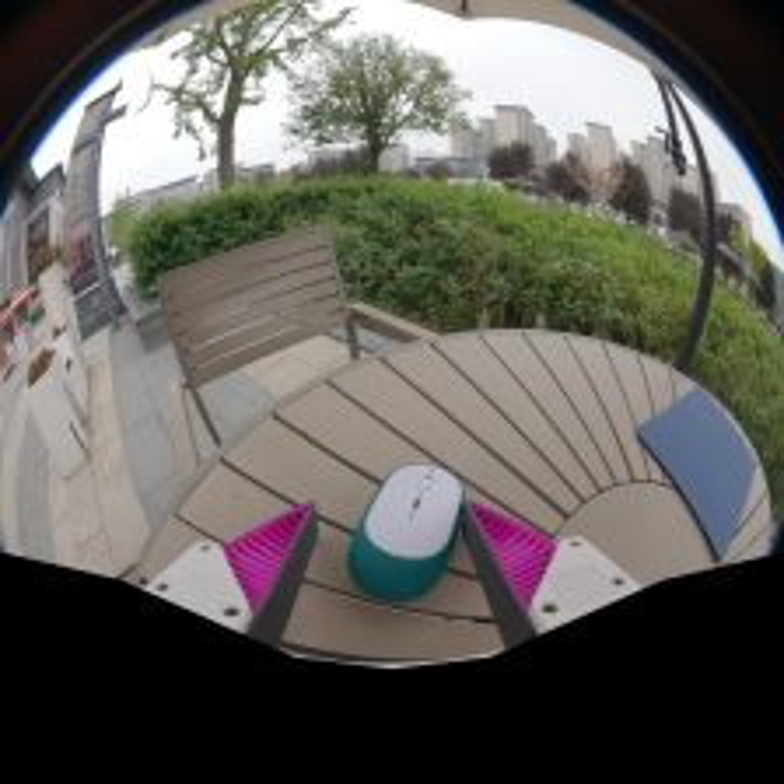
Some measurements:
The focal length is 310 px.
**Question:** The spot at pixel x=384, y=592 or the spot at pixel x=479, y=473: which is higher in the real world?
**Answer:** spot at pixel x=384, y=592

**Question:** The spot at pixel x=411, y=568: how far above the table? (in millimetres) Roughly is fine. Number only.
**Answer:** 43

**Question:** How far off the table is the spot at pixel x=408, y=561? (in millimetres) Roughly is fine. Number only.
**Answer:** 47

